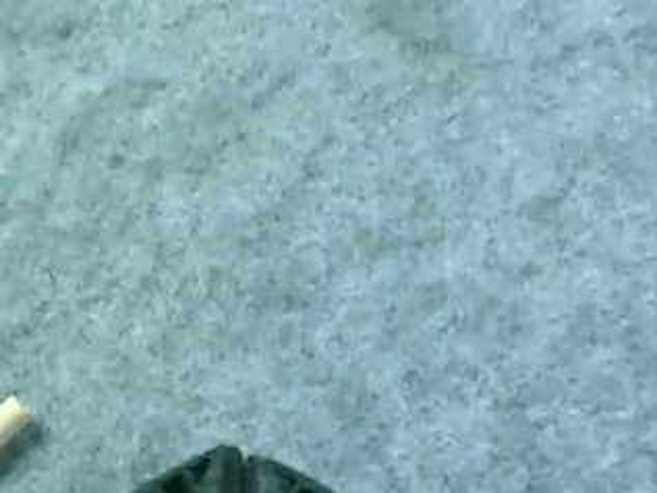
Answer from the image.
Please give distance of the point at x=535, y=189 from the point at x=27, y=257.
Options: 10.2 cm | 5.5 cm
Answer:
10.2 cm
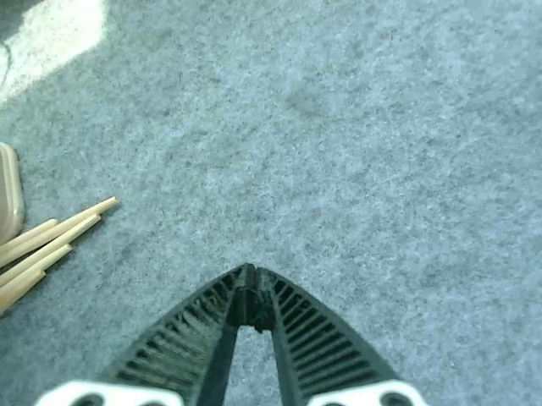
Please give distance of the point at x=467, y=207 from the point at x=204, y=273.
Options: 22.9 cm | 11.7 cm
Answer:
11.7 cm
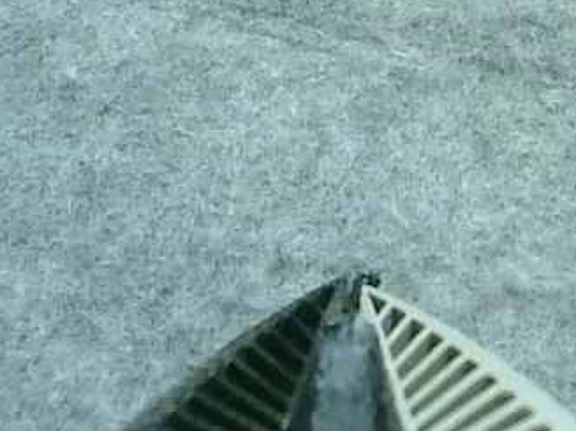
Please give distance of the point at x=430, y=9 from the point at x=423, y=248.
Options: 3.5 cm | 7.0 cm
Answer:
7.0 cm
